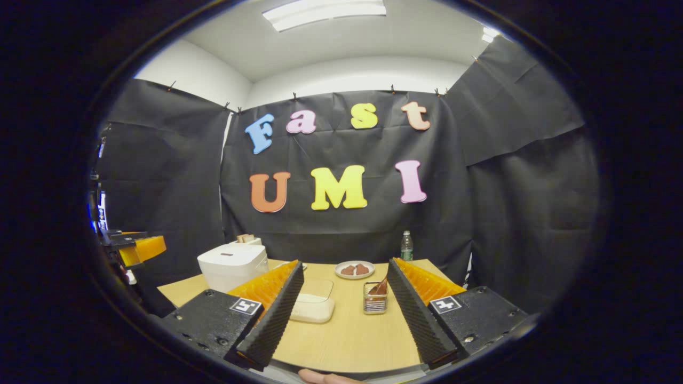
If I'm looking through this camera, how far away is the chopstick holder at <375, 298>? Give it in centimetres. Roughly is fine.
43 cm.
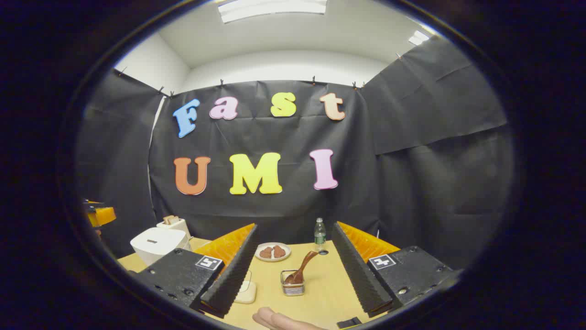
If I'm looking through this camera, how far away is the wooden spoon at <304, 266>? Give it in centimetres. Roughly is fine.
40 cm.
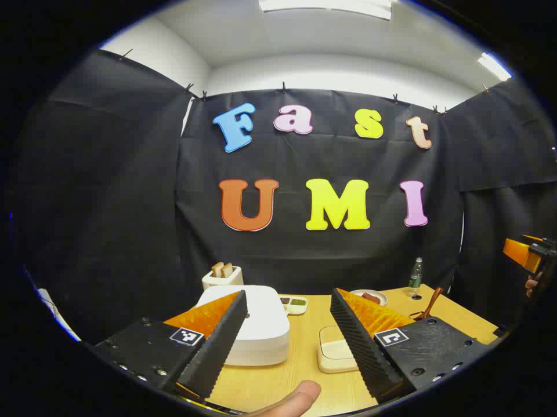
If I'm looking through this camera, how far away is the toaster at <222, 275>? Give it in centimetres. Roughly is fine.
64 cm.
